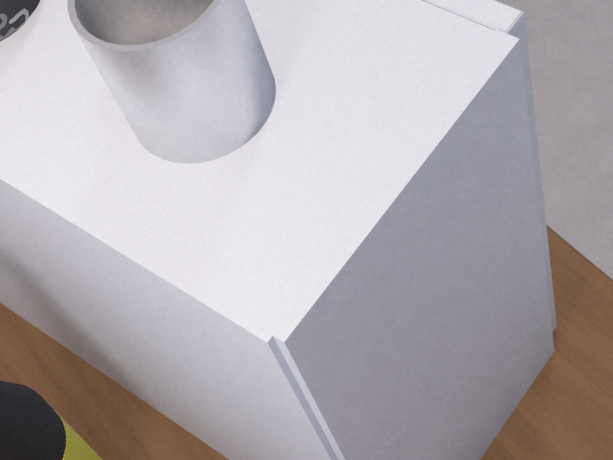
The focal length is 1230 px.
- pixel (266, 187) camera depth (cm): 51
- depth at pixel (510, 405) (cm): 75
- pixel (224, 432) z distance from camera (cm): 71
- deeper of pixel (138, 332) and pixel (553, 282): pixel (553, 282)
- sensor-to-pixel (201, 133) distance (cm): 51
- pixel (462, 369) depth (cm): 65
